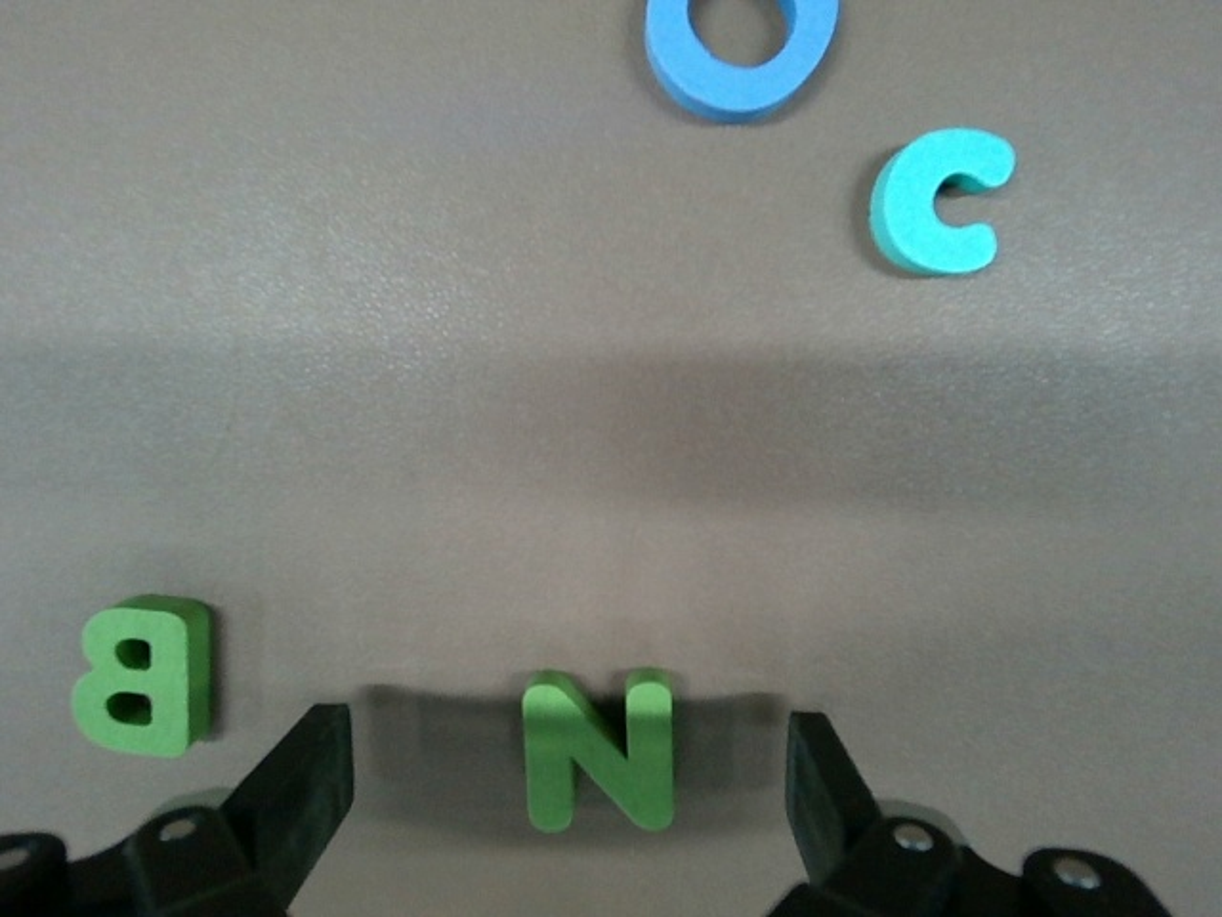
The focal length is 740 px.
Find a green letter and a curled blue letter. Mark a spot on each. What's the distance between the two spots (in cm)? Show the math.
Green letter: pixel (566, 734), depth ≈ 14.6 cm
Curled blue letter: pixel (974, 161), depth ≈ 12.9 cm
Offset across the image ≈ 12.9 cm
Depth offset = 14.6 − 12.9 = 1.7 cm
Distance = √(offset across the image² + depth offset²) = √(12.9² + 1.7²) = 13.0 cm
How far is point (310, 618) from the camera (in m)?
0.15
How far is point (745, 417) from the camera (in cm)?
14.4
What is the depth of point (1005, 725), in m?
0.15
